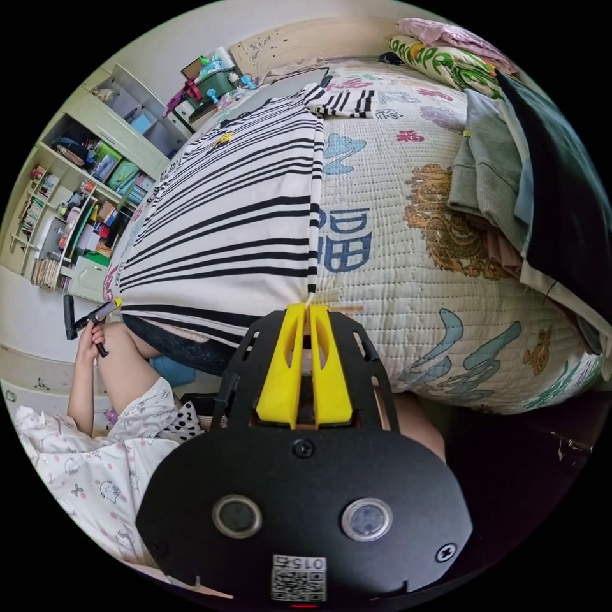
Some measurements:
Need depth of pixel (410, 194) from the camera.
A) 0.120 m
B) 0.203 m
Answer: B
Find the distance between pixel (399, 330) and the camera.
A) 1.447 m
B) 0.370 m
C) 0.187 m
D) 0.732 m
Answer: C
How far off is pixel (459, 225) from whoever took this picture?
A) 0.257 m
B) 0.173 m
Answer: B
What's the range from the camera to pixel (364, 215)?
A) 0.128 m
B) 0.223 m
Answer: B
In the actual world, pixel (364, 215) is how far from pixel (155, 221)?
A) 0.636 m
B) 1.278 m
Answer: A
